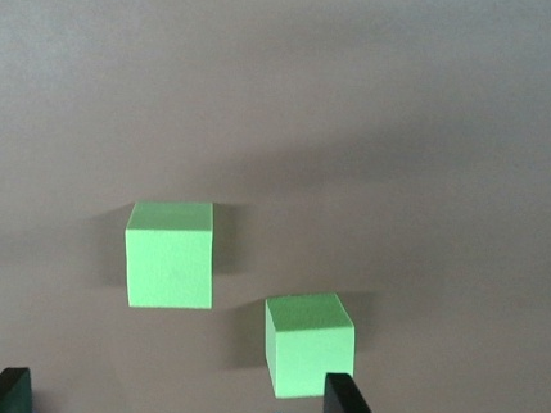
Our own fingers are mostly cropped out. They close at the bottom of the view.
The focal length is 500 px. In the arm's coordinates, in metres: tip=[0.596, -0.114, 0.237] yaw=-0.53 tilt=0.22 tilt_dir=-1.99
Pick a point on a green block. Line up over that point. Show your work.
Green block: pixel (170, 235)
Going straight down, the gripper lands at: (188, 196)
Offset right in the picture ≈ -0.012 m
Offset up in the picture ≈ -0.009 m
Picture right, in the arm's axes = (cos(yaw), sin(yaw)) = (cos(-0.53), sin(-0.53)) = (0.863, -0.506)
Picture up, in the arm's axes = (-sin(yaw), cos(yaw)) = (0.506, 0.863)
Move = offset right × picture right + offset up × picture up = -0.012 × (0.863, -0.506) + (-0.009) × (0.506, 0.863) = (-0.015, -0.002) m
Target = tip + move = (0.596, -0.114) + (-0.015, -0.002) = (0.581, -0.116) m
Length of the move = √((-0.015)² + (-0.002)²) = 0.015 m
Lined up before moving (within 0.02 m)? 0.015 < 0.02, so yes
